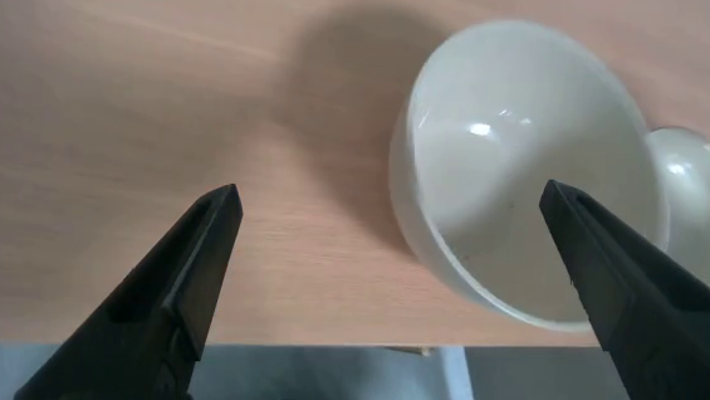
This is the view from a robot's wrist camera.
* **the spot at pixel (502, 94) distance to camera:** 222 mm
* **distance camera to the spot at pixel (504, 38):** 195 mm
* **camera-to-spot at pixel (343, 126) distance:** 218 mm
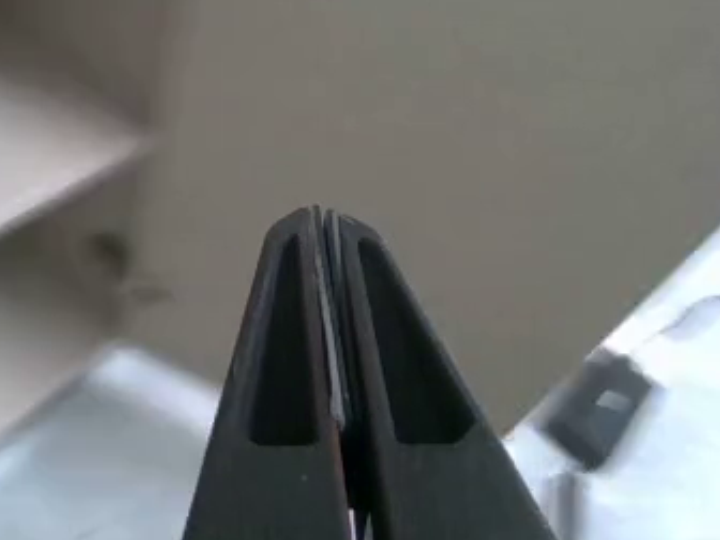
* **the swung-out door located at (556, 67) distance to camera:** 391 mm
* **distance camera to the spot at pixel (346, 63):** 430 mm
* **camera-to-spot at pixel (571, 256) distance:** 459 mm
